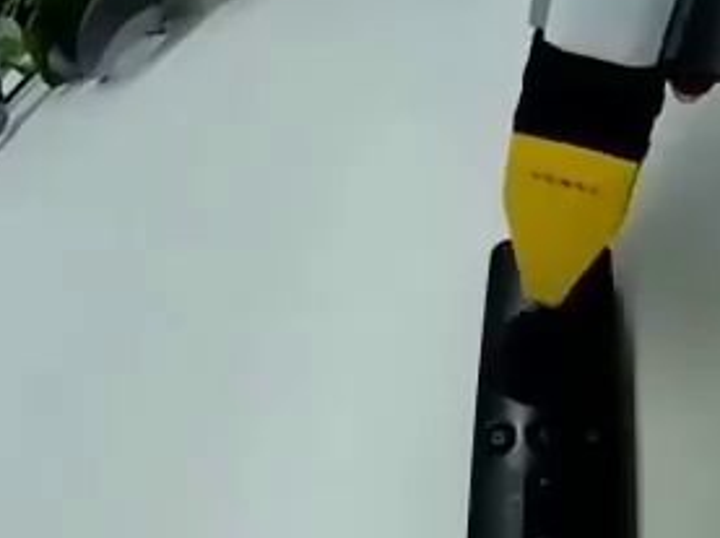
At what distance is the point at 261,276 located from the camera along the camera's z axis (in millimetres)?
208

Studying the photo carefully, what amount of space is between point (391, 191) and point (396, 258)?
0.036 m

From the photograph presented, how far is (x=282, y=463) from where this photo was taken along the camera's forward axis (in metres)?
0.156

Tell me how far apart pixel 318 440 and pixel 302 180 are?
0.120 meters

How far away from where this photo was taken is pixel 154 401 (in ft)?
0.624

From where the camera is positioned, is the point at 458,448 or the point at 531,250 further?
the point at 458,448

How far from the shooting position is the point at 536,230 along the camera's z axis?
112 mm

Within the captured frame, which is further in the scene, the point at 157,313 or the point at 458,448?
the point at 157,313

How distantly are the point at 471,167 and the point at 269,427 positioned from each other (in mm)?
120

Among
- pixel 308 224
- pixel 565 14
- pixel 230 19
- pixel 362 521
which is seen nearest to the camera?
pixel 565 14

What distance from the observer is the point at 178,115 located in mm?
333

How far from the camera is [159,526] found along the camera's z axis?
15.8 centimetres

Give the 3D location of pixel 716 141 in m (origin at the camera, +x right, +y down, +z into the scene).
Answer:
(0.135, -0.060, 0.185)

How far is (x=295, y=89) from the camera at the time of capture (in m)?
0.299

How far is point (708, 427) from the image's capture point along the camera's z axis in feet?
0.388

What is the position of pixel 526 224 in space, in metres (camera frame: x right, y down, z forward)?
(0.034, -0.010, 0.113)

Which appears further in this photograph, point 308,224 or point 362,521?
point 308,224

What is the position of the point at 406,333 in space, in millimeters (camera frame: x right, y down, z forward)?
(15, 20, 169)

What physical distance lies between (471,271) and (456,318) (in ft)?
0.061

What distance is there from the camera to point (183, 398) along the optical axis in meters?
0.186

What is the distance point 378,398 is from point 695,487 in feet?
0.303

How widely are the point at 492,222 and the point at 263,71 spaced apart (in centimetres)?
21.2

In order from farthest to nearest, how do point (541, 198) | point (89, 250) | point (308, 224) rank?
point (89, 250) > point (308, 224) > point (541, 198)
